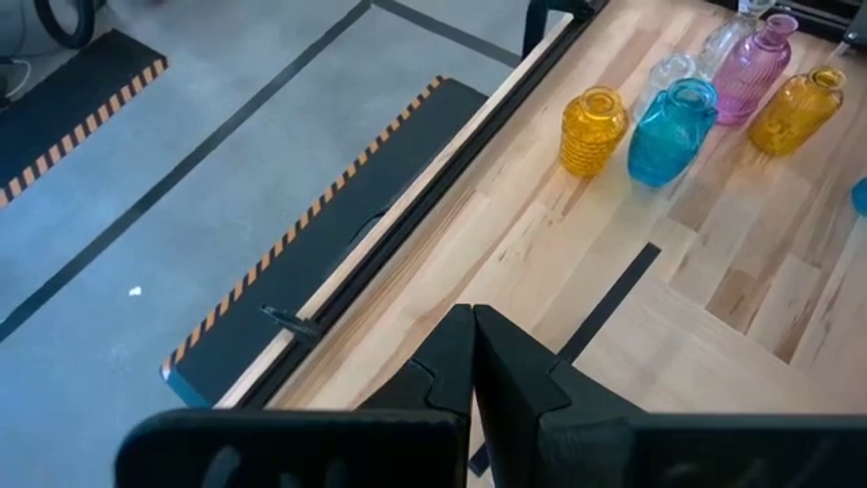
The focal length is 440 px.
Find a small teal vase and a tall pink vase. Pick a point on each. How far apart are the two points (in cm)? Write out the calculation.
Small teal vase: at (679, 119), depth ≈ 44.4 cm
Tall pink vase: at (756, 60), depth ≈ 49.1 cm
Offset across the image ≈ 14.1 cm
Depth offset = 49.1 - 44.4 = 4.7 cm
Straight-line distance = sqrt(offset across the image^2 + depth offset^2) = sqrt(14.1^2 + 4.7^2) = 14.9 cm
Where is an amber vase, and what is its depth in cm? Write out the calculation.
Pixel: (805, 102)
Edge pixels: (779, 91), (818, 128)
Span in the image = sqrt((818 - 779)^2 + (128 - 91)^2) = 54 px
Real span ≈ 6.0 cm
Depth = focal length * real span / span in the image = 440 * 6.0 / 54 = 48.9 cm
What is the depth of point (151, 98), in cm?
196.0
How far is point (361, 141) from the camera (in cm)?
172.9
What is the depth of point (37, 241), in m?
1.68
